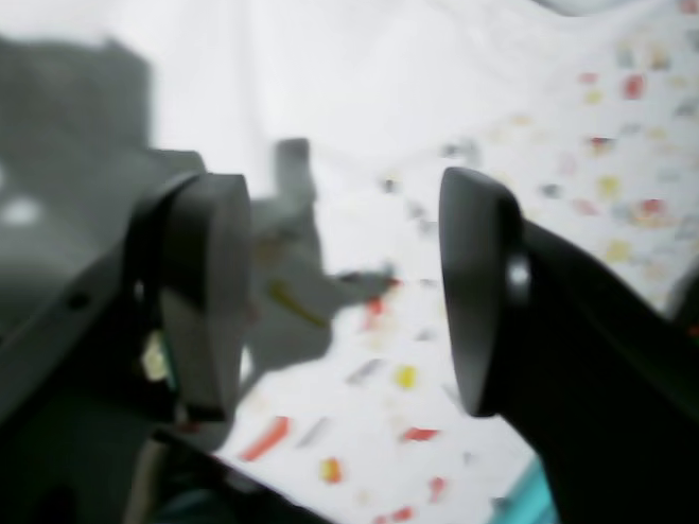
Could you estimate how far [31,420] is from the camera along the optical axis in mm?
62

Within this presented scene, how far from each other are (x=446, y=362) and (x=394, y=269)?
0.154 ft

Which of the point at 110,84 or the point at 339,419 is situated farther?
the point at 339,419

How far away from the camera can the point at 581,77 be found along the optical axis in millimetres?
246

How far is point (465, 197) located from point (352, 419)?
13.3 centimetres

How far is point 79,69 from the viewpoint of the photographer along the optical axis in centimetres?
14.5

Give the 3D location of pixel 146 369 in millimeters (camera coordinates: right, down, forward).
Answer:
(-31, 16, 88)

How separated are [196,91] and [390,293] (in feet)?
0.322

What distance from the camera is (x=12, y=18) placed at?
135mm

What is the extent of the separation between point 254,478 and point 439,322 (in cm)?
8.8

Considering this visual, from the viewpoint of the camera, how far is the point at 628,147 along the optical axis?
0.921 ft

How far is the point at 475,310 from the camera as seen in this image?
9.5 cm

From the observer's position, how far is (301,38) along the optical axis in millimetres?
176

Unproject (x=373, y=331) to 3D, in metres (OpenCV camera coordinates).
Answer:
(0.009, 0.025, 0.212)

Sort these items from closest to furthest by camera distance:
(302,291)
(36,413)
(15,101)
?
(36,413)
(15,101)
(302,291)

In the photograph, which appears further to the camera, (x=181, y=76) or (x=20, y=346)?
(x=181, y=76)

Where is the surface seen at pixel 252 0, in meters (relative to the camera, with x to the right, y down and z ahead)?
(-0.028, -0.076, 0.165)

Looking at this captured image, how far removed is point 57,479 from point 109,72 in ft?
0.373

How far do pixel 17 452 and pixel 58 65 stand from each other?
11.4cm

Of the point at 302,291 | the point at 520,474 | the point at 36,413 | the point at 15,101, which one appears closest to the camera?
the point at 36,413

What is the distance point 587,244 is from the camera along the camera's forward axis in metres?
0.274

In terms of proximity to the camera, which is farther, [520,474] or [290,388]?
[520,474]

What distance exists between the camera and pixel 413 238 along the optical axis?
8.45 inches
